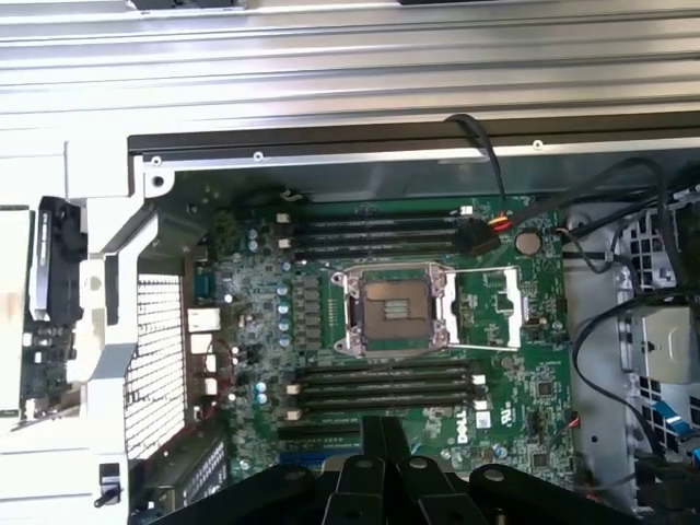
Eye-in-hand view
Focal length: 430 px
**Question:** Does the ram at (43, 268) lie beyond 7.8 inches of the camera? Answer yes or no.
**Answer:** yes

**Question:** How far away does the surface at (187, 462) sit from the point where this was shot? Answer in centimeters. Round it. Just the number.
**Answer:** 28

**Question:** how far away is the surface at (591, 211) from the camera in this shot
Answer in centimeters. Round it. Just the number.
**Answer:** 37

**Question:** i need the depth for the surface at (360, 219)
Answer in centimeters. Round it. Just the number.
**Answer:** 36

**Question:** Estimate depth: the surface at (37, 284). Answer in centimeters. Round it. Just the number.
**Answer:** 30

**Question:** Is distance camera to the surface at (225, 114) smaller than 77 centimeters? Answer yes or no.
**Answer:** yes

